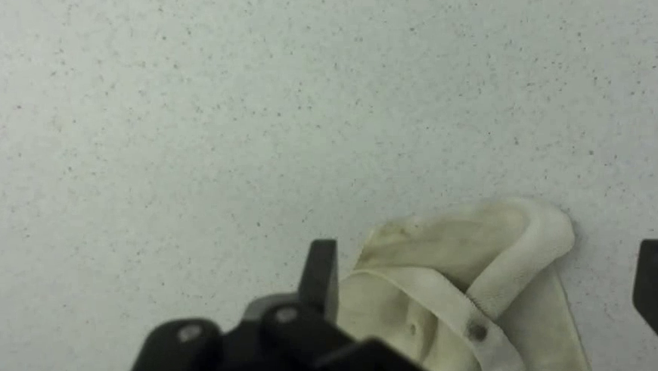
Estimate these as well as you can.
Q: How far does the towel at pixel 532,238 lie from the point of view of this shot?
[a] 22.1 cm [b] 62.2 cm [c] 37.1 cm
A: c
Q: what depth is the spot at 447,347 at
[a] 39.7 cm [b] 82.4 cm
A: a
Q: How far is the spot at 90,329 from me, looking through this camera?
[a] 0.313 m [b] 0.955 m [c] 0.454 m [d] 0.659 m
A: c
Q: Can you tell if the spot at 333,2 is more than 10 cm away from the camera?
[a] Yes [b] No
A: a
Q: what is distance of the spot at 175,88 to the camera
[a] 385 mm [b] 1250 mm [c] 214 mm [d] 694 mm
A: a
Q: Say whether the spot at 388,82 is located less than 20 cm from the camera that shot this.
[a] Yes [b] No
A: b
